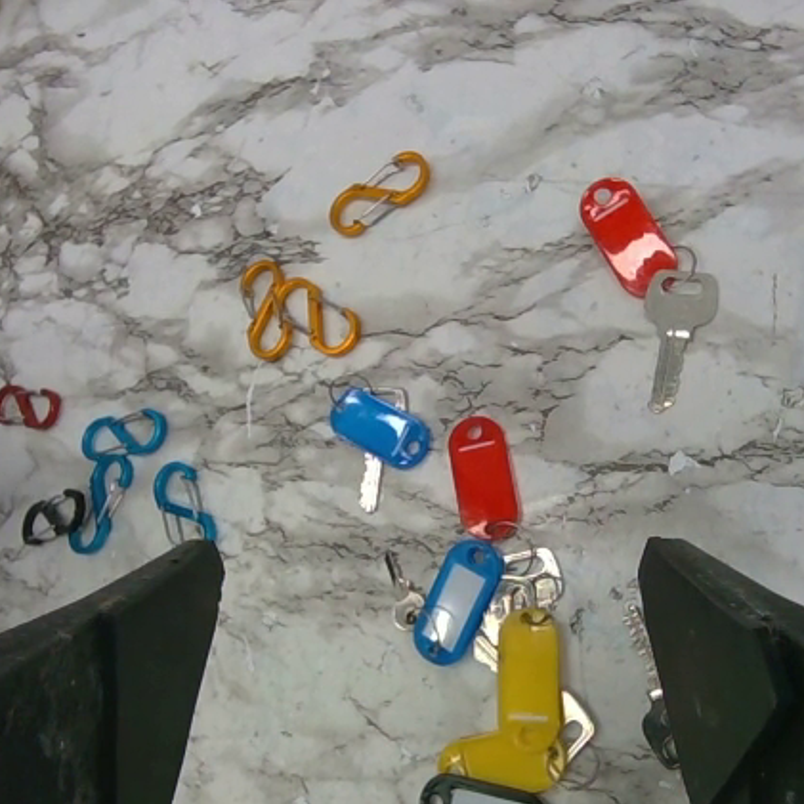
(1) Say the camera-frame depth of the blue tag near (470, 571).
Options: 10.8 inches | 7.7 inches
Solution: 10.8 inches
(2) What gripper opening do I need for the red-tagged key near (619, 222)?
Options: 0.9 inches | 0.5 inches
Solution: 0.9 inches
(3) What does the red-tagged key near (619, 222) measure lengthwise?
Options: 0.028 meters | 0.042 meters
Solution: 0.042 meters
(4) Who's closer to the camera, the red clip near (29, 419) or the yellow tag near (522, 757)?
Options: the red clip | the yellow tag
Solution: the yellow tag
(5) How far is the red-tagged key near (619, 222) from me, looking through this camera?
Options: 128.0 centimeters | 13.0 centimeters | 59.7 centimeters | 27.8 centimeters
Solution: 27.8 centimeters
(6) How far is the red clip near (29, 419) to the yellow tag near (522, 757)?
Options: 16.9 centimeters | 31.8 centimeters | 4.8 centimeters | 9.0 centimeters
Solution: 31.8 centimeters
